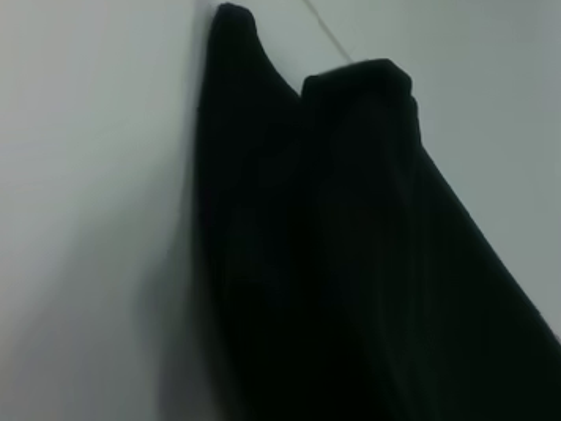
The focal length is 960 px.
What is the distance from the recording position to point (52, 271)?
19.9cm

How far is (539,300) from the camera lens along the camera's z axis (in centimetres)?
51.9

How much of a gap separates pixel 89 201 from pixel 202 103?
0.070 metres

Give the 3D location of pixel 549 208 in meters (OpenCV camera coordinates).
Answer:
(0.170, -0.001, 0.615)

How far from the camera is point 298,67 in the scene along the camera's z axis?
13.69 inches

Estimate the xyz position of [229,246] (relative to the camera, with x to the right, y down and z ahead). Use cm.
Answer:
(-1.4, 1.0, 25.4)

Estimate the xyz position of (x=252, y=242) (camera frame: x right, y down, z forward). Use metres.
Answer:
(-0.007, 0.009, 0.260)

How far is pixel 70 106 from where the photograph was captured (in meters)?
0.224

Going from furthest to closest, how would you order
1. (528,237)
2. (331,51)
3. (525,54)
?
(525,54) → (528,237) → (331,51)

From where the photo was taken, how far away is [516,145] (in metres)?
0.597

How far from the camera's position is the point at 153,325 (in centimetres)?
22.3

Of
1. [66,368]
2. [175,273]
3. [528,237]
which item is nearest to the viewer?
[66,368]

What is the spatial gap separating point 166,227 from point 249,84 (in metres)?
0.074

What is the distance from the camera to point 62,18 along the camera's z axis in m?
0.234

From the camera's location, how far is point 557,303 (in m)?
0.550

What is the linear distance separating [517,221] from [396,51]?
14.1 cm

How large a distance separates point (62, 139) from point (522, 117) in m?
0.470

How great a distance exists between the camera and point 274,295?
254 millimetres

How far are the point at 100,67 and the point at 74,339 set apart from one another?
7.6 centimetres

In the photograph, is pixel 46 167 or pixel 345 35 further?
pixel 345 35

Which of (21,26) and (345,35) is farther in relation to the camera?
(345,35)

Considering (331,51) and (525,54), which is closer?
(331,51)

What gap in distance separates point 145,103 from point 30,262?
71mm
